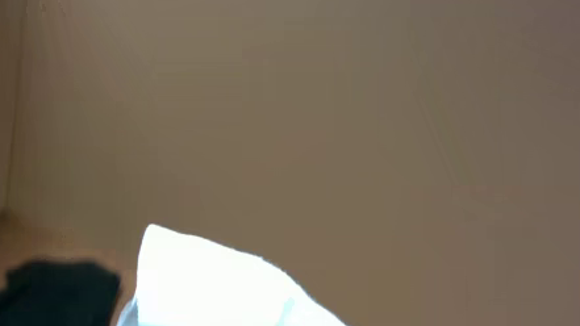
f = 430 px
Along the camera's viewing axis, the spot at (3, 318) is 57 cm out.
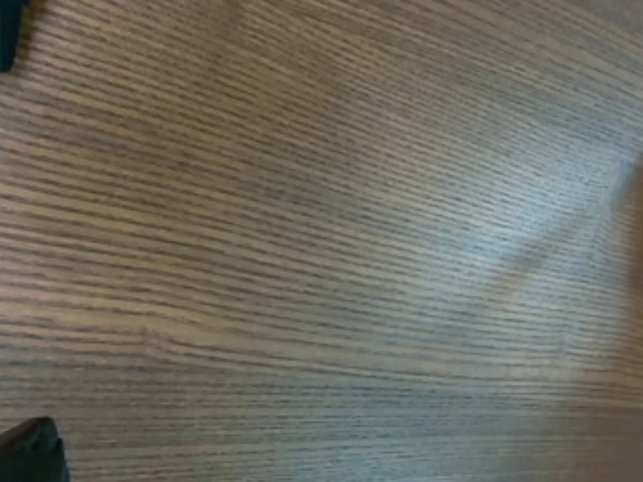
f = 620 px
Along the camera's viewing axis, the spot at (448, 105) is 19 cm out.
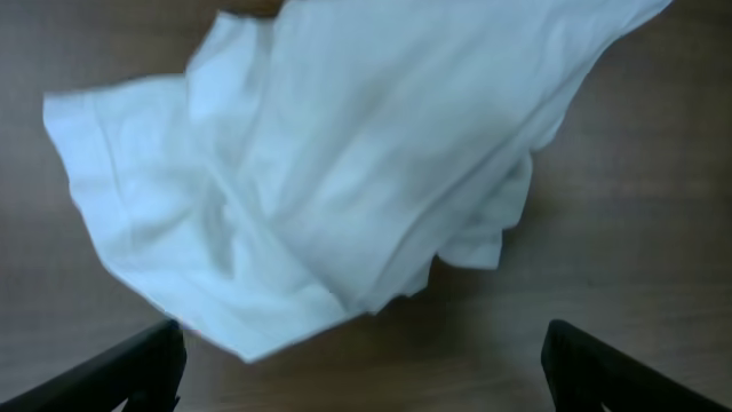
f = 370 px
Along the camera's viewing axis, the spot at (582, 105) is 30 cm out.
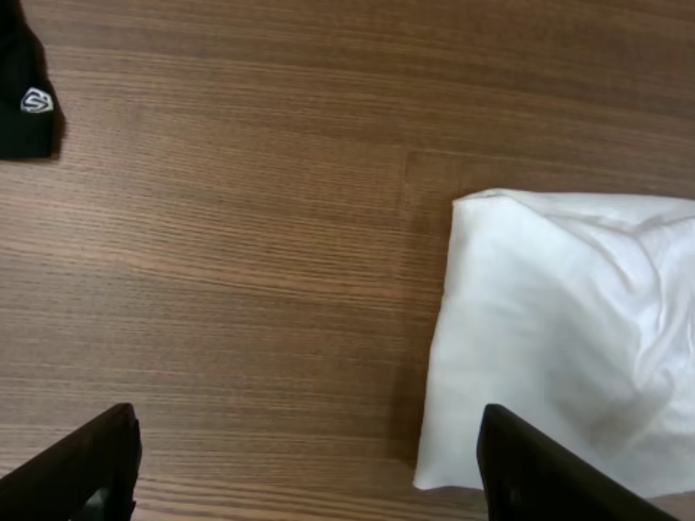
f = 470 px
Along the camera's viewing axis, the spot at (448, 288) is 29 cm out.
